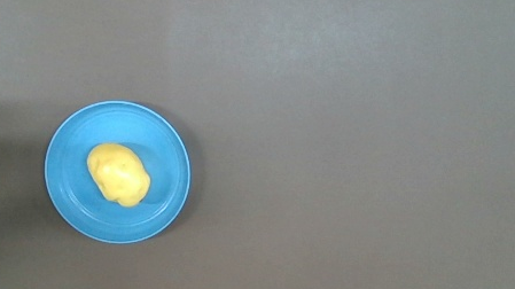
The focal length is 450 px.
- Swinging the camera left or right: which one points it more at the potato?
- left
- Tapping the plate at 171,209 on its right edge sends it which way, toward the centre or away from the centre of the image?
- away from the centre
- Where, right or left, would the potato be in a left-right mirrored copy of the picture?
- right
